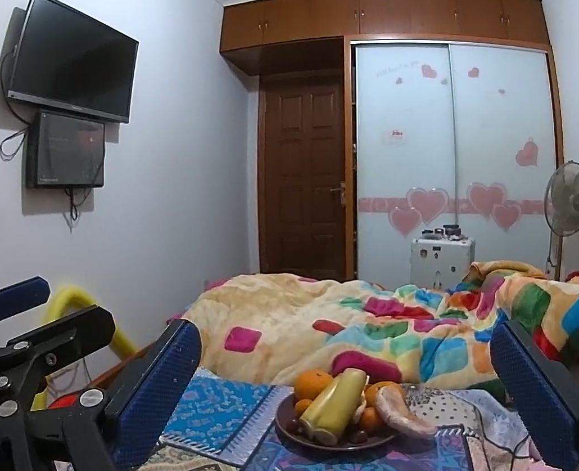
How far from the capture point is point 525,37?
178.0 cm

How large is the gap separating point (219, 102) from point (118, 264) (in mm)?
1569

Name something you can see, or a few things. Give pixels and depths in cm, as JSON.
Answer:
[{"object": "dark brown plate", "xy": [342, 446], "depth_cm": 39.0}, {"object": "fan", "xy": [569, 198], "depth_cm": 142.6}]

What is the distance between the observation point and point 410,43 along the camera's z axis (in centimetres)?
208.0

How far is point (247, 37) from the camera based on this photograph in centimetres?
241.9

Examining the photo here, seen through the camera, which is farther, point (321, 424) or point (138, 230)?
point (138, 230)

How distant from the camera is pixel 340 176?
294.7cm

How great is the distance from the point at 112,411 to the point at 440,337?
861 millimetres

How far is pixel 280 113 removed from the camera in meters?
3.073

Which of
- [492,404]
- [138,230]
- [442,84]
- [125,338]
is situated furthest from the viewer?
[442,84]

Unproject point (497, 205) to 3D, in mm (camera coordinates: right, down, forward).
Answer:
(1380, -199, 2024)

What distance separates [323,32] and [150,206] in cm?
170.0

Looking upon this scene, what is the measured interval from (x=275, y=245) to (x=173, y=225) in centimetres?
126.7

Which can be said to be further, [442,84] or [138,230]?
[442,84]

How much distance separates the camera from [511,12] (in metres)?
1.779

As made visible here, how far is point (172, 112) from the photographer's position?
201.7 centimetres

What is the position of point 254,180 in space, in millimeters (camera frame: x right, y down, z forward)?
(-327, -502, 3200)

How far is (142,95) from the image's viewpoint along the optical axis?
5.638ft
